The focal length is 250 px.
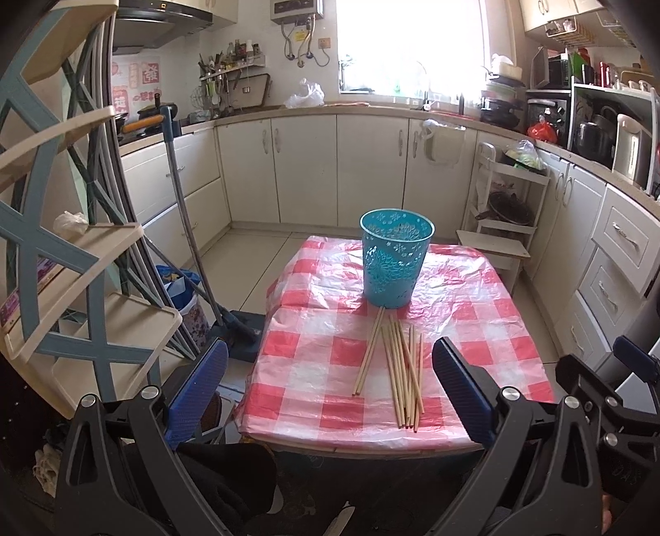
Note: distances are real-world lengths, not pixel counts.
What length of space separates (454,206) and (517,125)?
0.81 metres

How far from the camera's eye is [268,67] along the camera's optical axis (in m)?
1.42

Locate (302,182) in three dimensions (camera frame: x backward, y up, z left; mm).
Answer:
(-1407, 493, 148)

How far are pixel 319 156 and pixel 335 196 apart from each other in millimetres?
249

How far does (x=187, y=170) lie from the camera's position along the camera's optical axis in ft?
3.76

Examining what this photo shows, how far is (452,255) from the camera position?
24.16 inches

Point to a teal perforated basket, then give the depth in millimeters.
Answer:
(395,264), 411 millimeters

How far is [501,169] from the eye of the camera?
87.2 centimetres

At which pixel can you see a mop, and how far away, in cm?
(193,247), 58.4 cm

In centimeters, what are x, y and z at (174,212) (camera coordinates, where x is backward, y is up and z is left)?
(-110.6, 28.2, 78.2)

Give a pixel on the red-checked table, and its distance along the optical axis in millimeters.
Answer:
(507, 330), 403 millimeters

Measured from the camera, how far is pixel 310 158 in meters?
1.31

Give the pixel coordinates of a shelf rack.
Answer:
(62, 288)

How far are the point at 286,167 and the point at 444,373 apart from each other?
4.752 feet

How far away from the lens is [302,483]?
0.51 metres

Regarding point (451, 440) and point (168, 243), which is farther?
point (168, 243)

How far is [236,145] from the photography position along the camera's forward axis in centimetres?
133.3

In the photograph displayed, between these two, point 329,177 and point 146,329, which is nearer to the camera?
point 146,329

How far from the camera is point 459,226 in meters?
1.34

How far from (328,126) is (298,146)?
0.662ft
